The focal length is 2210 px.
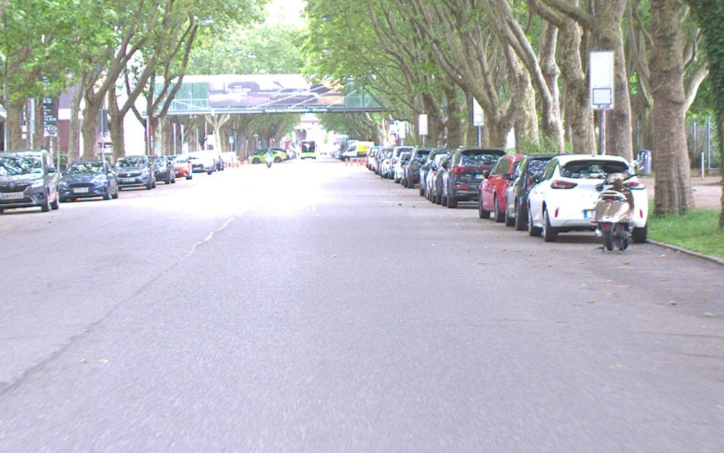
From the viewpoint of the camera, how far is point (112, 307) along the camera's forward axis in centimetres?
2108

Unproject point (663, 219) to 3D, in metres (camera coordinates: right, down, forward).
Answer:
(4.98, -0.13, 36.63)

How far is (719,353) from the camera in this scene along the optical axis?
56.2ft

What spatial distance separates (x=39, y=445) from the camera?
1124 cm

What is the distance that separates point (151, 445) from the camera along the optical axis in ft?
37.2

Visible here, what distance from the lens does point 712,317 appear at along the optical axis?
2100 centimetres

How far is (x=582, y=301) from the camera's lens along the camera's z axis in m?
22.7

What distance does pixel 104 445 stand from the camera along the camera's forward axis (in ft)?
37.2

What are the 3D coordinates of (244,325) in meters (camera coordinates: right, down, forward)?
(-1.02, 0.85, 19.18)

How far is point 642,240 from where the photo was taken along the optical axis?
32.7 m

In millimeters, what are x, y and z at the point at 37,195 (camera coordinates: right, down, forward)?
(-8930, -861, 60788)

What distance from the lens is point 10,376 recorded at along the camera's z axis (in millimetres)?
14902
